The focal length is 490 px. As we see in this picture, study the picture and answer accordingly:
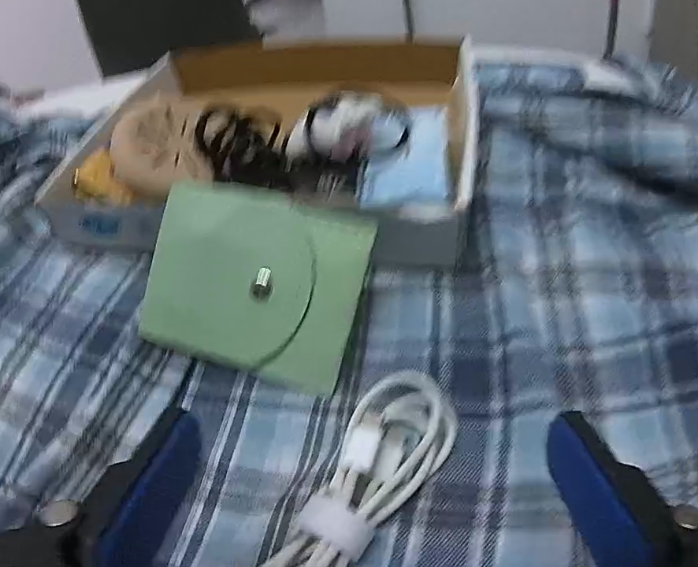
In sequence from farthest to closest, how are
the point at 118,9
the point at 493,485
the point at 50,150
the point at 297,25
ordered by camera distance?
1. the point at 297,25
2. the point at 118,9
3. the point at 50,150
4. the point at 493,485

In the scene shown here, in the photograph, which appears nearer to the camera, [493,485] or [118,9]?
[493,485]

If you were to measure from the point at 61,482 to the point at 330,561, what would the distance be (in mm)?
116

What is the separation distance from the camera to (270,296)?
191mm

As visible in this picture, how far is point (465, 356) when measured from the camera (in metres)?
0.188

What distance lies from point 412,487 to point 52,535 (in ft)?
0.377

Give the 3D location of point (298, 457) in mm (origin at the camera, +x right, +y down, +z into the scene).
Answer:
(-19, 64, 170)

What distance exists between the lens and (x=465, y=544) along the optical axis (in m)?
0.138

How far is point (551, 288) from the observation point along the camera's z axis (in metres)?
0.205

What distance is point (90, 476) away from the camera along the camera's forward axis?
0.546ft

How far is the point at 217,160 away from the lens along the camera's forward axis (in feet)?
0.824

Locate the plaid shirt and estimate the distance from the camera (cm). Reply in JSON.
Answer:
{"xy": [646, 290], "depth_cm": 19.7}

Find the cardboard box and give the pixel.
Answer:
[453,149]

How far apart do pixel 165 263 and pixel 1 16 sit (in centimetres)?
198.8

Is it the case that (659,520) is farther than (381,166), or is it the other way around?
(381,166)

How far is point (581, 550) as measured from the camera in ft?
0.419

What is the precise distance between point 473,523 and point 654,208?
0.199 m

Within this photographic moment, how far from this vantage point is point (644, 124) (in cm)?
23.2

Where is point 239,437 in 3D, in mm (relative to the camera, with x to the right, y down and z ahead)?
(-43, 59, 178)

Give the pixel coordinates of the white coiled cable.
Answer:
(339, 524)
